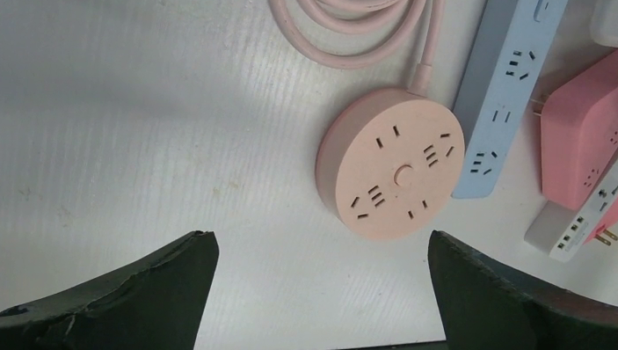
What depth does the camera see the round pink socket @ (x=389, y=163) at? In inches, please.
9.6 inches.
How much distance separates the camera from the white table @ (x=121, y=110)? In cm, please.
19.8 centimetres.
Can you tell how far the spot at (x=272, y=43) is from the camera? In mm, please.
215 millimetres.
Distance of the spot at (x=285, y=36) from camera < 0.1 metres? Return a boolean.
False
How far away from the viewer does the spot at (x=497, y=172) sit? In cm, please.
29.1 centimetres.
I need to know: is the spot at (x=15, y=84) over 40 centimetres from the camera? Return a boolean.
False
